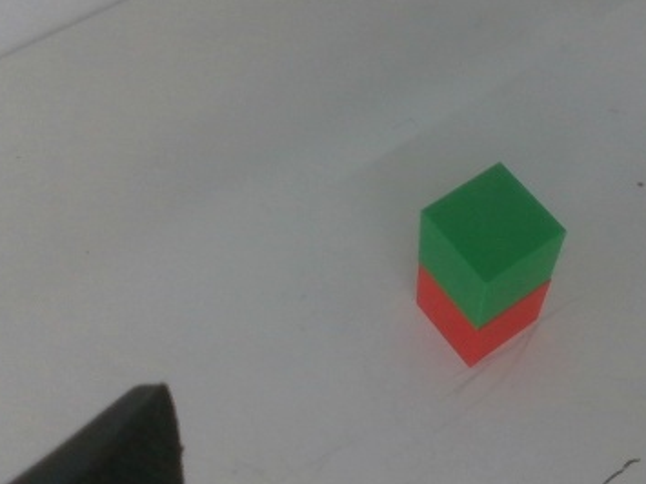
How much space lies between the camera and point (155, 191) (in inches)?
21.63

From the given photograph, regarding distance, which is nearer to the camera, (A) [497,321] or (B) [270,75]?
(A) [497,321]

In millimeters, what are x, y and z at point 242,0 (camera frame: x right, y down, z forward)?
(-62, -188, 650)

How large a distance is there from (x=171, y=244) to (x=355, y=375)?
147 mm

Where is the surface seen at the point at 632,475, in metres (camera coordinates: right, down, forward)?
(0.159, 0.121, 0.415)

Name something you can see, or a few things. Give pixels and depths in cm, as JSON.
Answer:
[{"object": "red cube", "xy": [461, 322], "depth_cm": 42.5}]

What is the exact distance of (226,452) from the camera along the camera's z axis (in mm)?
444

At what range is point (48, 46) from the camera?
0.629 meters

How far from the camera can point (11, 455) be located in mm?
456

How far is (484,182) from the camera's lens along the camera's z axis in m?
0.392

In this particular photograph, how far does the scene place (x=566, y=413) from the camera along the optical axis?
43.7 centimetres

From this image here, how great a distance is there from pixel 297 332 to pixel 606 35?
1.109ft

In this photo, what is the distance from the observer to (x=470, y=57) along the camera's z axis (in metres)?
0.613

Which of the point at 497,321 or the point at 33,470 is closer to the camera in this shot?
the point at 33,470

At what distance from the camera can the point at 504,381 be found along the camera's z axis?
0.450 m

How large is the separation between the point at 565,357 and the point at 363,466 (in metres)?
0.129

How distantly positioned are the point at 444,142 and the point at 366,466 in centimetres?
23.6

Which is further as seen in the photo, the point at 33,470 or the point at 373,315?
the point at 373,315
